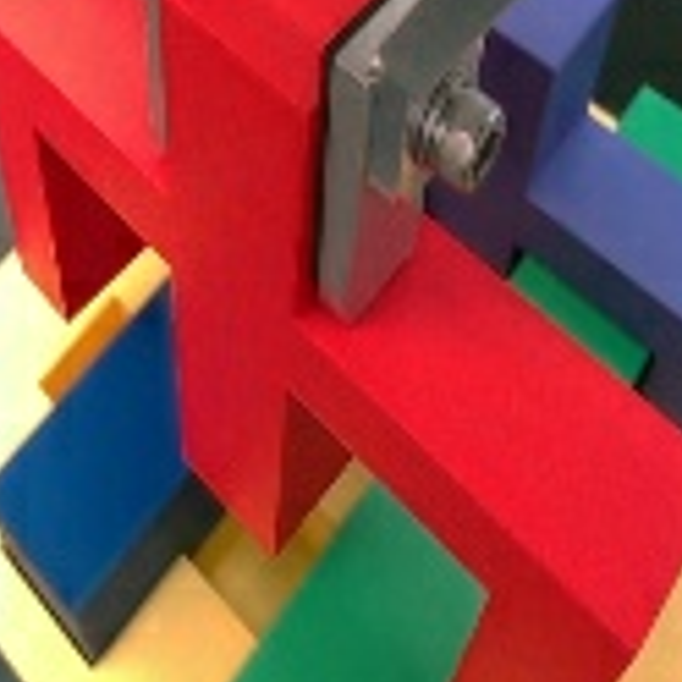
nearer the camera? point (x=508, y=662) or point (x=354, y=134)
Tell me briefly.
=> Point (x=354, y=134) is nearer.
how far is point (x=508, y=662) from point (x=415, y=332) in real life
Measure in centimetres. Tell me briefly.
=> roughly 4.4 cm
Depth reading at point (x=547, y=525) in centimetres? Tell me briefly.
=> Point (x=547, y=525) sits about 13.0 cm away.
